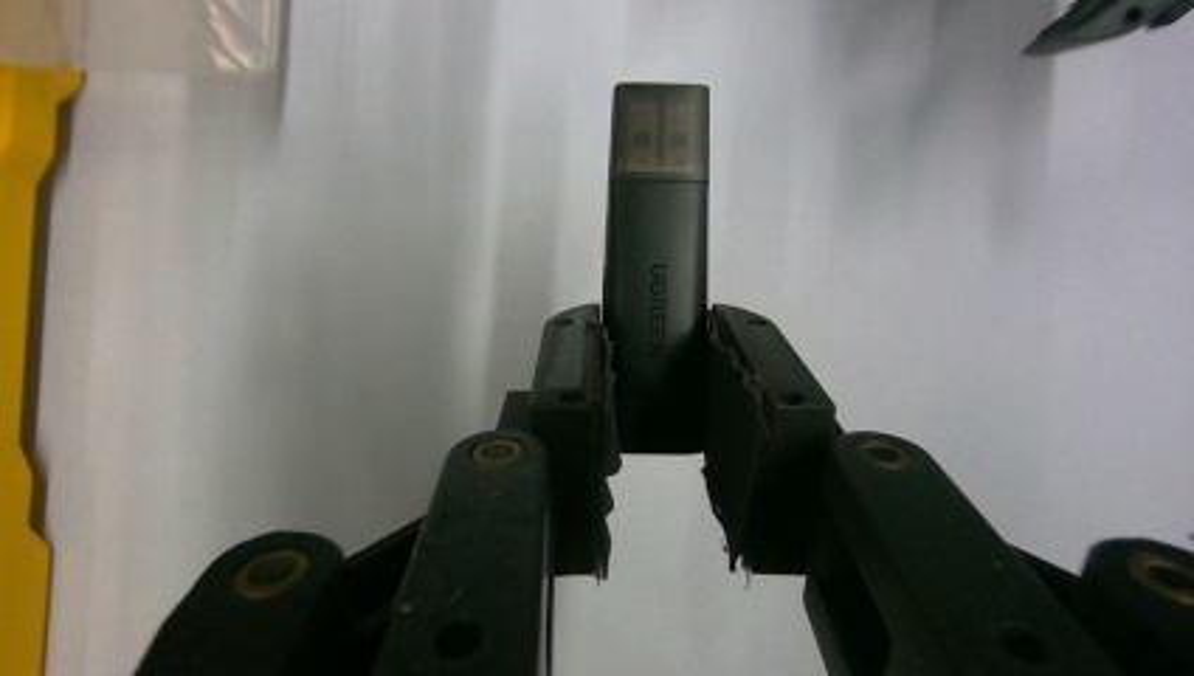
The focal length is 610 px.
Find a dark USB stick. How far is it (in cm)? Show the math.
Pixel: (657, 226)
Endpoints: (652, 452), (658, 86)
Size in pixels = √((658 − 652)² + (452 − 86)²) = 366 px
Physical size ≈ 5.4 cm
Depth = focal length × physical size / size in pixels = 610 × 5.4 / 366 = 9.0 cm
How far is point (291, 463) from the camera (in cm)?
18.6
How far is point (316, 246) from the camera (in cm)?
18.8
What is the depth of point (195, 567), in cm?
18.4
